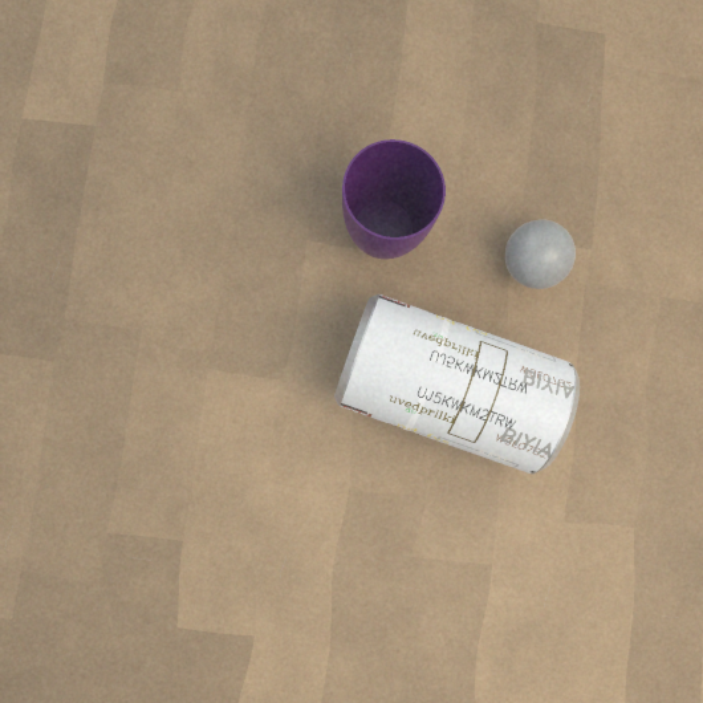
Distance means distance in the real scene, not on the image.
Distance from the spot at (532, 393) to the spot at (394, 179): 148mm
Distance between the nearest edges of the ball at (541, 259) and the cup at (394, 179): 49mm
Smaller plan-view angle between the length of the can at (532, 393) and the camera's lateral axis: 19°
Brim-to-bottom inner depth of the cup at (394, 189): 68mm
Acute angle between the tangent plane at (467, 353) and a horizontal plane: 24°
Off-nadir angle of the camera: 7°
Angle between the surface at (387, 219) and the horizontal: 0°
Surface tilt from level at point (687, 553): 0°
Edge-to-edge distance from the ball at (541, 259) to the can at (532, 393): 39mm
